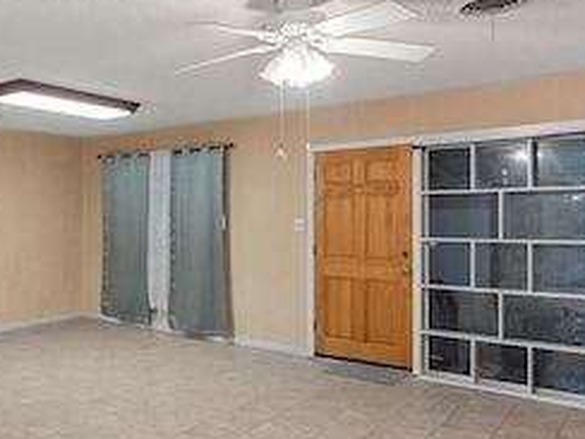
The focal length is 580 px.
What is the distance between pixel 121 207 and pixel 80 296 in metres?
1.42

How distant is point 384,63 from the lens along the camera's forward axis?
161 inches

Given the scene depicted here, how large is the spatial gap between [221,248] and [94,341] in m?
1.72

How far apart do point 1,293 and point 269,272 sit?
3.17 m

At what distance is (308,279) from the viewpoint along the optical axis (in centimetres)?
587

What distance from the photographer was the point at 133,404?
4149 mm

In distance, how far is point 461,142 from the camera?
5.13 metres

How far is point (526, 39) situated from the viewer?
12.3 feet

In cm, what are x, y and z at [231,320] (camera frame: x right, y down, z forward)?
(-73, 108, 629)

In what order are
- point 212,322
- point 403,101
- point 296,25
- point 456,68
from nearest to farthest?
point 296,25 → point 456,68 → point 403,101 → point 212,322

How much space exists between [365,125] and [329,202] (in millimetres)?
782

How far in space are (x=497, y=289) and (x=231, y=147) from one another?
2835 millimetres

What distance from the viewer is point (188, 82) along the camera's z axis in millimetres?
4336

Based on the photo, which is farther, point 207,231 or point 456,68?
point 207,231

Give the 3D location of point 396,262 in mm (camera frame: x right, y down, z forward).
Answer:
(813, 370, 5436)

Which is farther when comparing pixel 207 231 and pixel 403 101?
pixel 207 231

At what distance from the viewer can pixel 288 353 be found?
19.4 ft

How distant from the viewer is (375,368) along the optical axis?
18.1ft

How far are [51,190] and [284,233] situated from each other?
3117mm

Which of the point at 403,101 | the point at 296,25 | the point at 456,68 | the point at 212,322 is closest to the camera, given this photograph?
the point at 296,25

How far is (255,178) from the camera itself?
6134 millimetres

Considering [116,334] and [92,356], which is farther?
[116,334]

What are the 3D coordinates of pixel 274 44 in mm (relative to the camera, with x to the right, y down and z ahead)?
(-121, -843, 2815)
